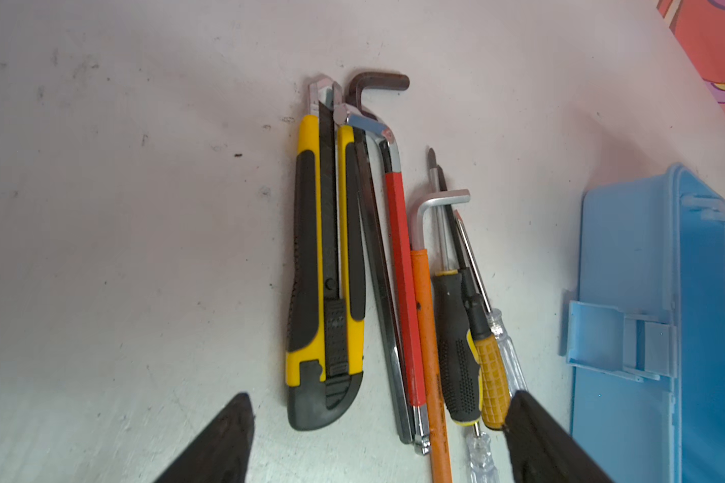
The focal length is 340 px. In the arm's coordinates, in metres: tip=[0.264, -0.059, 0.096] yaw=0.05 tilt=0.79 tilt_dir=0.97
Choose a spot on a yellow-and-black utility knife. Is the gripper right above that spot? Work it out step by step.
Yellow-and-black utility knife: at (325, 329)
Spot straight below the gripper: (291, 358)
Error right in the picture: about 0.015 m
Error up in the picture: about 0.011 m
Picture right, in the arm's axes = (cos(yaw), sin(yaw)) = (cos(0.05), sin(0.05)) = (0.999, 0.050)
Picture up, in the arm's axes = (-sin(yaw), cos(yaw)) = (-0.050, 0.999)
Move = error right * picture right + error up * picture up = 0.015 * (0.999, 0.050) + 0.011 * (-0.050, 0.999) = (0.014, 0.012) m
Goal = tip + move = (0.264, -0.059) + (0.014, 0.012) = (0.278, -0.047) m
Length of the move = sqrt(0.014^2 + 0.012^2) = 0.018 m
Lined up (within 0.02 m)? 0.018 < 0.02, so yes
